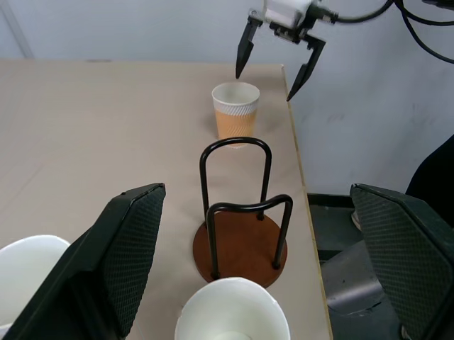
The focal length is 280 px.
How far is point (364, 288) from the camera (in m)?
0.40
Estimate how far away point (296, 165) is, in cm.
41.8
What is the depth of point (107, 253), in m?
0.06
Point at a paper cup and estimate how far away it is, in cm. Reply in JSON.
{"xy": [242, 105], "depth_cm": 39.7}
